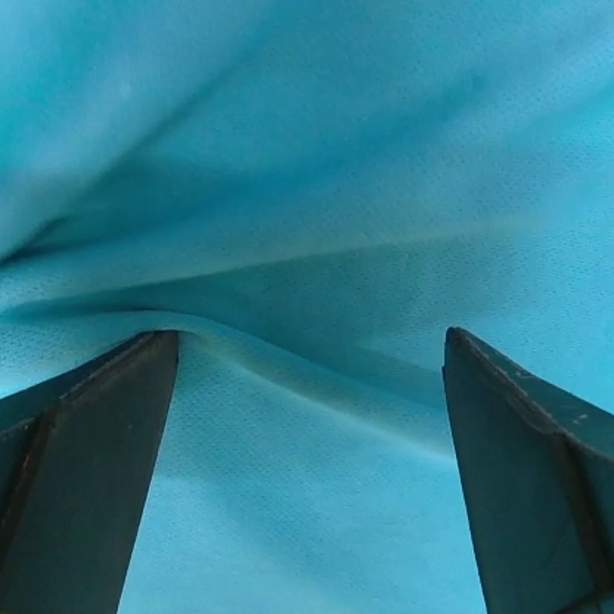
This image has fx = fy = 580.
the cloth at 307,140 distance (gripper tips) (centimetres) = 5.0
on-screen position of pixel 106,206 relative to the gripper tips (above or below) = above
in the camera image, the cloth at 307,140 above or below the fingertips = above
